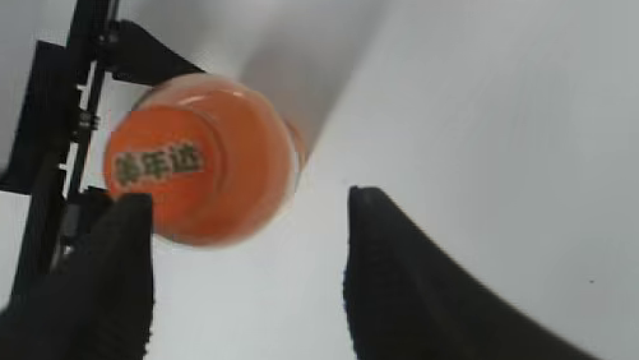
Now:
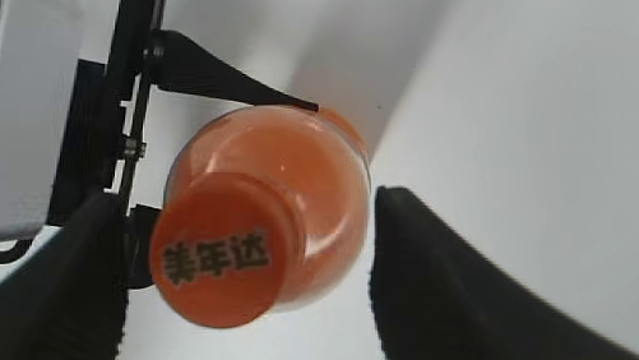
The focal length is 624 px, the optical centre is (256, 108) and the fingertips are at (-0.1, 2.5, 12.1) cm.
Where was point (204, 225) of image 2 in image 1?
[148, 138]
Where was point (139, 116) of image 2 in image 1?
[94, 94]
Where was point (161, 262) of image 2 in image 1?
[112, 169]
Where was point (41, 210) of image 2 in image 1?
[4, 153]
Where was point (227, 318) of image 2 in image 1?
[165, 213]
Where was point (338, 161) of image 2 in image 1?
[268, 124]
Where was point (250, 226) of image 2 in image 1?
[186, 139]
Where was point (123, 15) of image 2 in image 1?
[81, 5]
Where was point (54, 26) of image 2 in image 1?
out of view
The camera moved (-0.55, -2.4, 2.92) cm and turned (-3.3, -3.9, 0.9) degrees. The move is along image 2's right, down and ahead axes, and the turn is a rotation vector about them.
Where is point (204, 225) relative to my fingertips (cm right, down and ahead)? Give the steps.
Same point in image 1: (148, 138)
Lens distortion: small
Corrected for the turn = (148, 138) rotated by (3.3, 3.9, -0.9) degrees = (192, 103)
Shift in y = 103 − 225 = -122 px
Pixels from centre = 103 − 108 = -5 px
Depth = (focal length × move down − pixels from centre × move ahead) ÷ shift = (624 × (-2.4) − (-5) × 2.92) ÷ (-122) = (-1497.6 − (-14.6)) ÷ (-122) = -1483 ÷ (-122) = 12.2 cm
Right of the camera = (x − centre x) × depth ÷ focal length = (204 − 256) × 12.2 ÷ 624 = -1.0 cm
Down from the camera = (y − centre y) × depth ÷ focal length = (225 − 108) × 12.2 ÷ 624 = 2.3 cm
From the fingertips = (right, down, depth) − fingertips = (-1.0, 2.3, 12.2) − (-0.1, 2.5, 12.1) = (-0.9, -0.2, 0.1) cm
Would closing now pinch that exact spot? yes
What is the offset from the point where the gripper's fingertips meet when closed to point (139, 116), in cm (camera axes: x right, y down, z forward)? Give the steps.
Same point in image 1: (94, 94)
Lens distortion: small
Corrected for the turn = (94, 94) rotated by (3.3, 3.9, -0.9) degrees = (138, 61)
Shift in y = 61 − 116 = -55 px
Pixels from centre = 61 − 108 = -47 px
Depth = (focal length × move down − pixels from centre × move ahead) ÷ shift = (624 × (-2.4) − (-47) × 2.92) ÷ (-55) = (-1497.6 − (-137.24)) ÷ (-55) = -1360.36 ÷ (-55) = 24.7 cm
Right of the camera = (x − centre x) × depth ÷ focal length = (139 − 256) × 24.7 ÷ 624 = -4.6 cm
Down from the camera = (y − centre y) × depth ÷ focal length = (116 − 108) × 24.7 ÷ 624 = 0.3 cm
From the fingertips = (right, down, depth) − fingertips = (-4.6, 0.3, 24.7) − (-0.1, 2.5, 12.1) = (-4.5, -2.2, 12.6) cm
Would closing now pinch that exact spot? no
